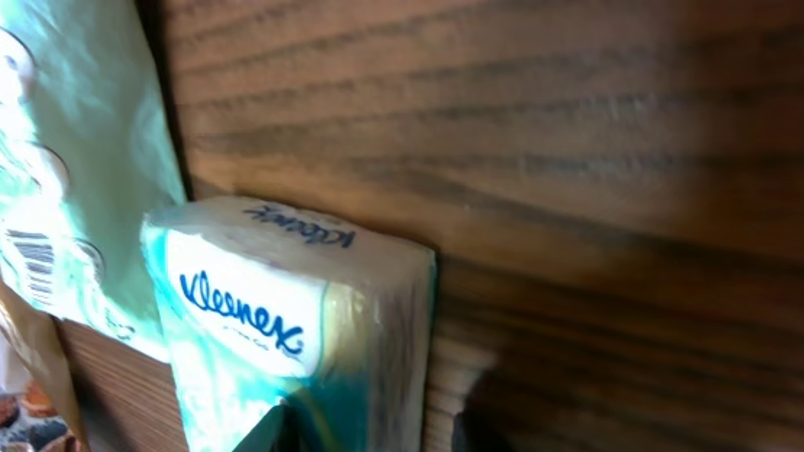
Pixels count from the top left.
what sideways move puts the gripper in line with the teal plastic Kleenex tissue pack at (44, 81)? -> 0.062 m left
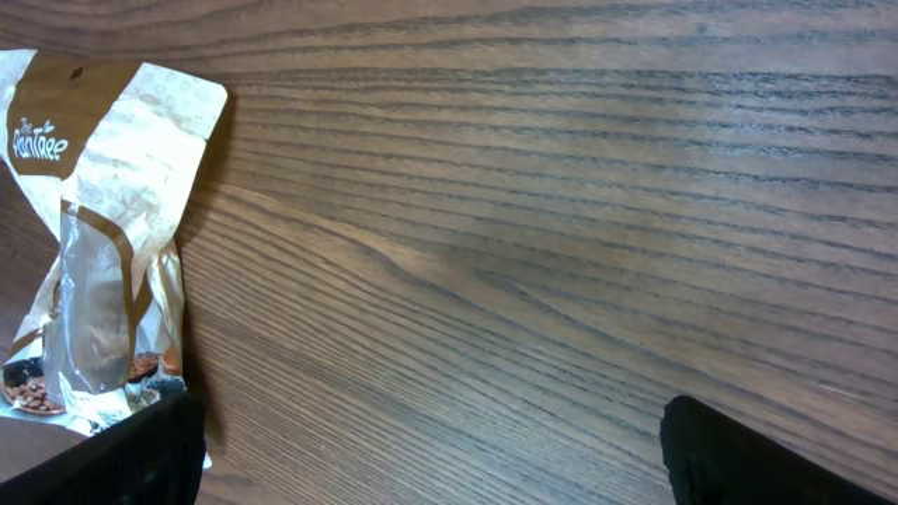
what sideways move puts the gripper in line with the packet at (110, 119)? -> 0.152 m left
